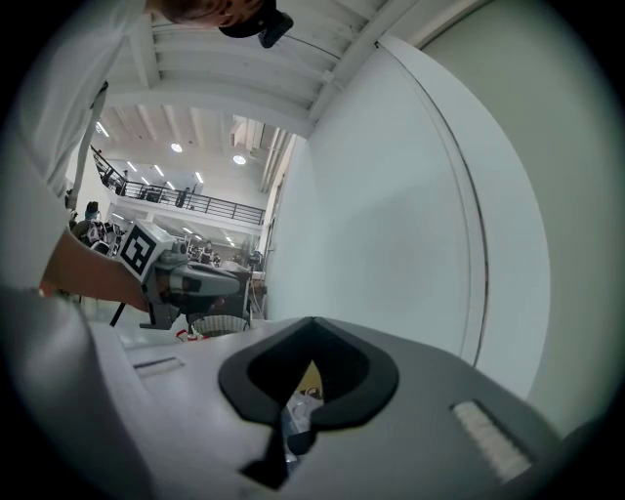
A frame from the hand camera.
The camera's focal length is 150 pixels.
quick q: the spot at pixel <228, 122> under 900 centimetres from the cam? (yes/no)
=> Yes.
How far off is the spot at pixel <320, 245> from the spot at pixel <191, 140>? Don't use digits.
=> Seven hundred thirty-four centimetres.
depth from camera for the spot at pixel <354, 294>
Don't use digits.
=> Forty-five centimetres.
